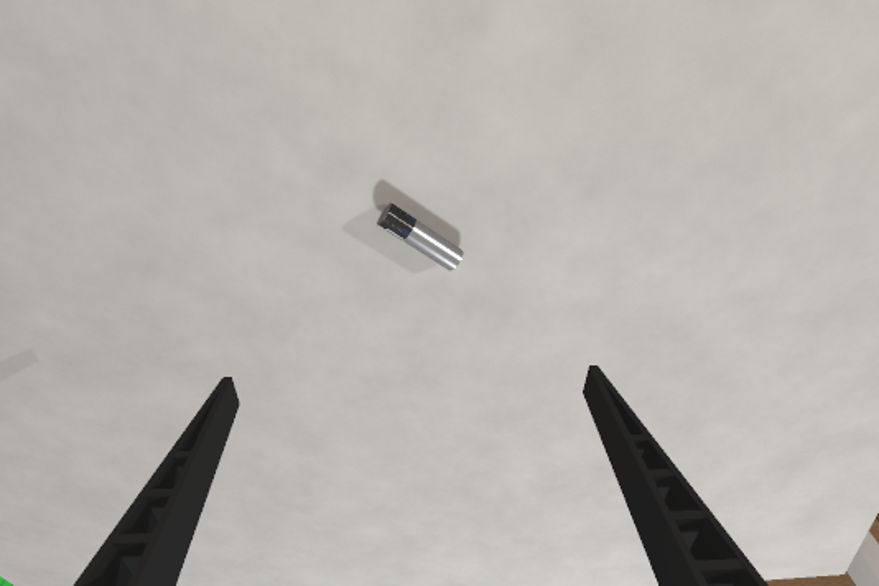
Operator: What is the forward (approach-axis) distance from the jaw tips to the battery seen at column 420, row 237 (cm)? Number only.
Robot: 18.0
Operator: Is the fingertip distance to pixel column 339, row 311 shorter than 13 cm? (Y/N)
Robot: N
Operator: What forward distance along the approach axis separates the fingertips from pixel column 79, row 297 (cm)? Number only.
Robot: 21.5
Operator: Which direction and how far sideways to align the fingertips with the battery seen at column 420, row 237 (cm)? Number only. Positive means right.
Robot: 0.8
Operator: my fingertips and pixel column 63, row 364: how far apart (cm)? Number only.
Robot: 44.0
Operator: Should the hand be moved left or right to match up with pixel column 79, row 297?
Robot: left
